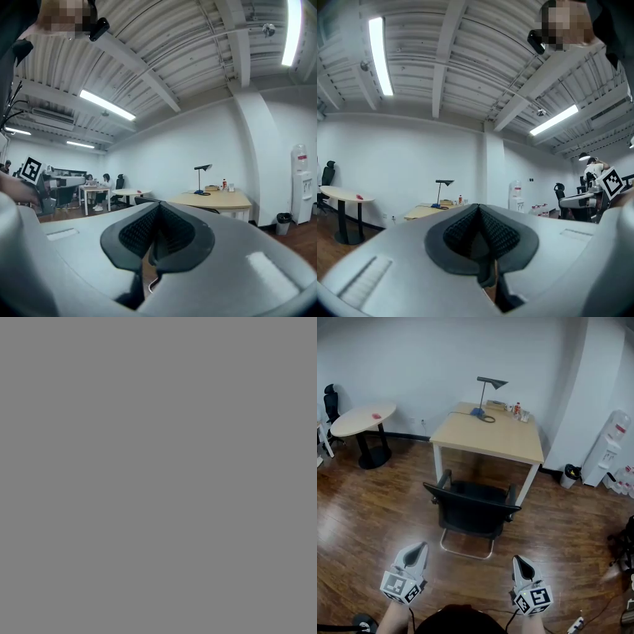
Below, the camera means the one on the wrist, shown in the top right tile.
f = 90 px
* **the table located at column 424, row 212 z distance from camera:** 104 cm
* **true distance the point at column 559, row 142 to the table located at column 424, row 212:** 559 cm
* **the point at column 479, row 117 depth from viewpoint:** 262 cm
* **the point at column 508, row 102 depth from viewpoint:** 199 cm
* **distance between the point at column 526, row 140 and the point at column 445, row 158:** 300 cm
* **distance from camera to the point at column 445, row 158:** 214 cm
